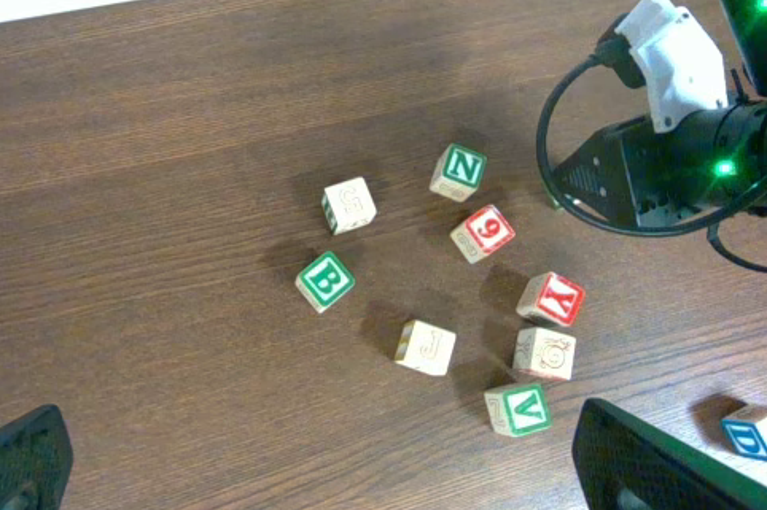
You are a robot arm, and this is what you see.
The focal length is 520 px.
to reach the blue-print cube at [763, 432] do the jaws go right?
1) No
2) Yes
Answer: 2)
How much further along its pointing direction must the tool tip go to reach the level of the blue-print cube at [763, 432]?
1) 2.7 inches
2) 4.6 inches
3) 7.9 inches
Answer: 3)
